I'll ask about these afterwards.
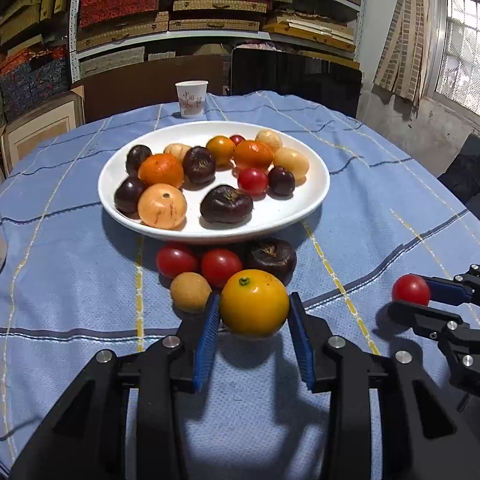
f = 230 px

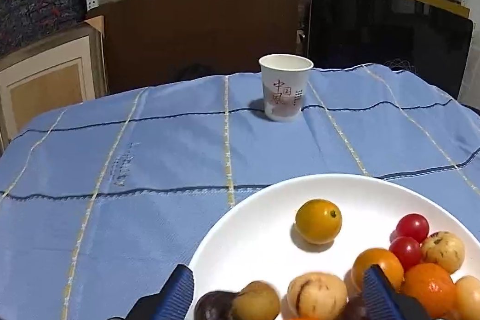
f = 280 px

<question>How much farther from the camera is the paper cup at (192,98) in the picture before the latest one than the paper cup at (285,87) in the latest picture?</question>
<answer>55 millimetres</answer>
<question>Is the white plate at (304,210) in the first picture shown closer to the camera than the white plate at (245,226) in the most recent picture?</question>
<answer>yes</answer>
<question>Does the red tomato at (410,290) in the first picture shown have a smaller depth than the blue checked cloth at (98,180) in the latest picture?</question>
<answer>yes</answer>
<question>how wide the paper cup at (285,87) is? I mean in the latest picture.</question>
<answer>59 millimetres</answer>
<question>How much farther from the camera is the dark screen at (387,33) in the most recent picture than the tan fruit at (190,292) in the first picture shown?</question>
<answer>941 millimetres</answer>
